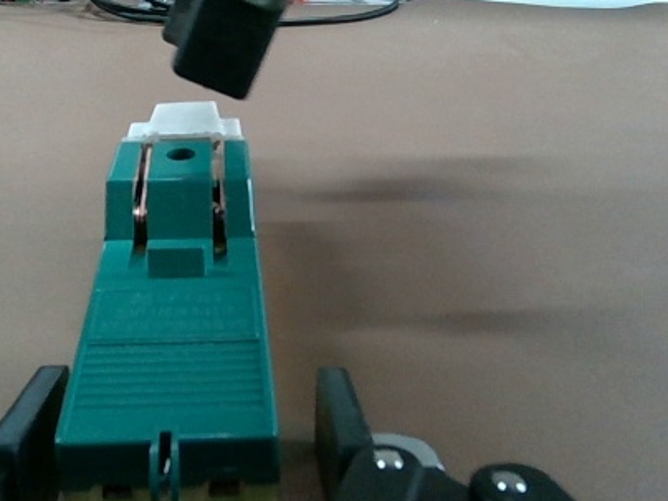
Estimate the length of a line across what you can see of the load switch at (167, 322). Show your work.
Real size: about 4.3 cm
Edges: (81, 331), (265, 312)
Size in pixels = sqrt((265 - 81)^2 + (331 - 312)^2) = 185 px
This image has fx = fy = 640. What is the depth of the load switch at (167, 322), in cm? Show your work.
Depth = focal length * real size / size in pixels = 640 * 4.3 / 185 = 14.9 cm
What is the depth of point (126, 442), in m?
0.12
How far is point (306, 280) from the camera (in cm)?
21.8
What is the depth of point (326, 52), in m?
0.46
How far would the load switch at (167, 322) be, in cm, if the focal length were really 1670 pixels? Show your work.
Depth = focal length * real size / size in pixels = 1670 * 4.3 / 185 = 38.8 cm
